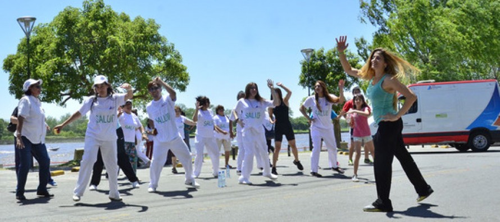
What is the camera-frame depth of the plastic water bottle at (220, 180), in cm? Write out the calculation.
Opposite edges: (221, 171), (221, 187)
Actual span across the view: about 29.7 cm
Span in pixels = 187 - 171 = 16 px
Focal length: about 570 px
Depth = focal length * actual span / span in pixels = 570 * 29.7 / 16 = 1058.1 cm
